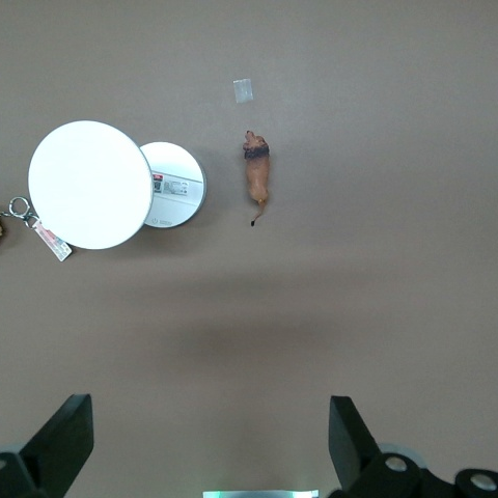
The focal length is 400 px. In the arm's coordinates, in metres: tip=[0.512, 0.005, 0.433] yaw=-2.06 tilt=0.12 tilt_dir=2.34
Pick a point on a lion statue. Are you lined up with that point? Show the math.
Lion statue: pixel (258, 178)
Where the gripper would land: (241, 235)
Error right in the picture ≈ 0.025 m
Error up in the picture ≈ 0.083 m
Picture right, in the arm's axes = (cos(yaw), sin(yaw)) = (cos(-2.06), sin(-2.06)) = (-0.470, -0.883)
Picture up, in the arm's axes = (-sin(yaw), cos(yaw)) = (0.883, -0.470)
Move = error right × picture right + error up × picture up = 0.025 × (-0.470, -0.883) + 0.083 × (0.883, -0.470) = (0.062, -0.061) m
New position = tip + move = (0.512, 0.005) + (0.062, -0.061) = (0.574, -0.056) m
Length of the move = √(0.062² + (-0.061)²) = 0.087 m
Lined up (within 0.02 m)? 0.087 ≥ 0.02, so no
